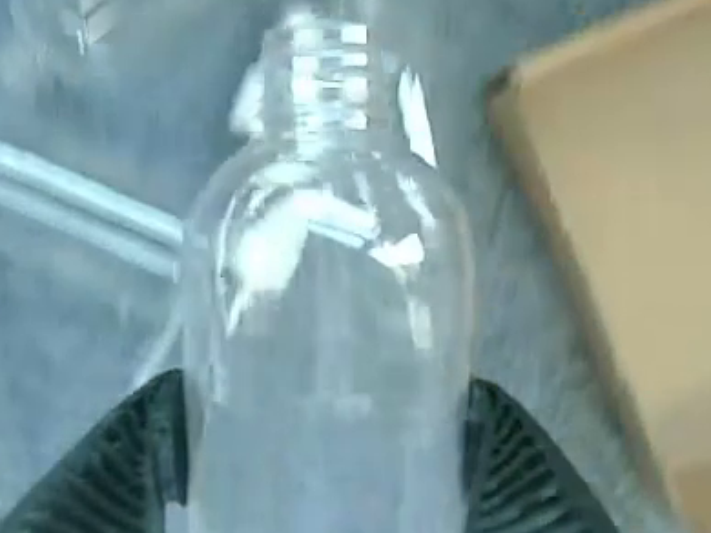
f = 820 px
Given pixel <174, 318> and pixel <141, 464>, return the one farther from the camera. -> pixel <174, 318>
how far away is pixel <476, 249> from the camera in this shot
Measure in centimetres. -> roughly 26.4 cm
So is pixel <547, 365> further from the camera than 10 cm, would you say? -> yep
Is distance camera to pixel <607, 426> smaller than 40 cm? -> yep
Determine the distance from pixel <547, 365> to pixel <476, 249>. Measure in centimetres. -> roughly 4.4 cm
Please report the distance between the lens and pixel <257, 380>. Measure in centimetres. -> roughly 12.6 cm
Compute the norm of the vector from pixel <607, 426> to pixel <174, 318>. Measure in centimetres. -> roughly 14.4 cm
